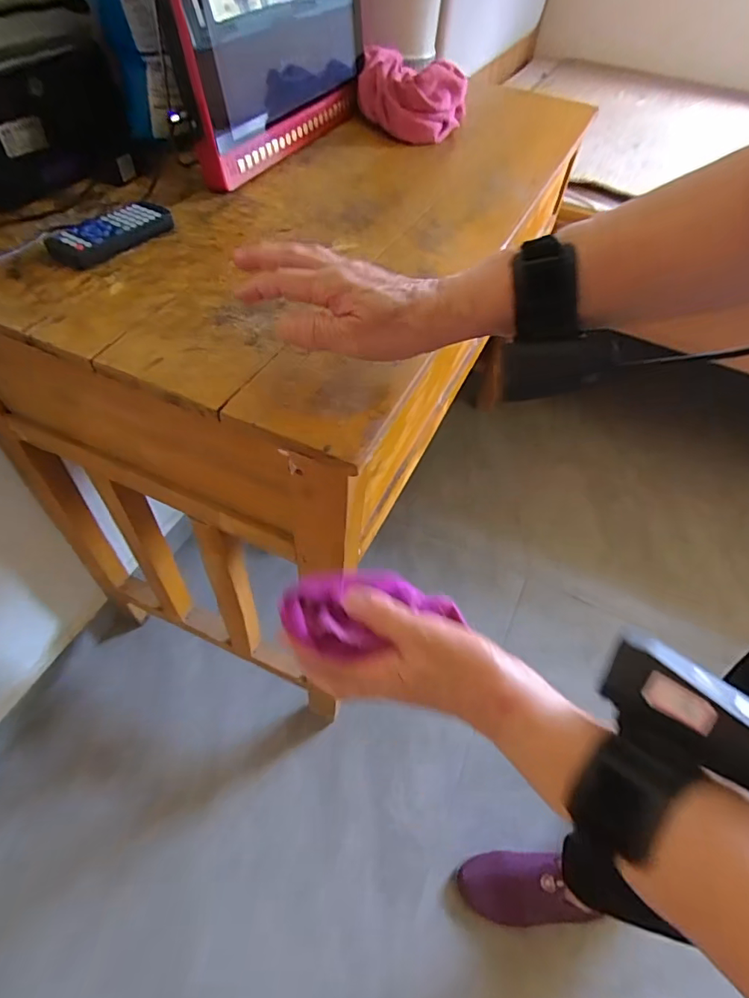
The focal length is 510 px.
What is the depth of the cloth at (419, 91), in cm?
73.3
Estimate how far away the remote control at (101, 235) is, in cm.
47.9
